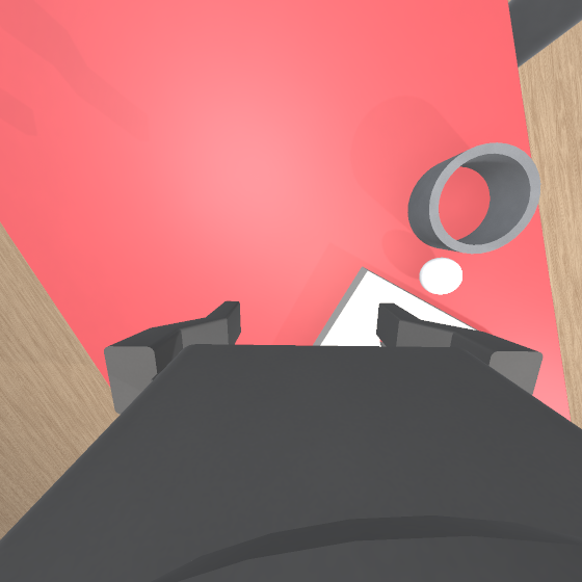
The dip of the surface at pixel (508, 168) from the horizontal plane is 90°.
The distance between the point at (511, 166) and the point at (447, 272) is 10.3cm.
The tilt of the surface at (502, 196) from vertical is 0°.
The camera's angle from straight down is 16°.
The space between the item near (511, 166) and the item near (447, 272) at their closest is 0.8cm.
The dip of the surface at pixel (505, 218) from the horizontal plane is 90°.
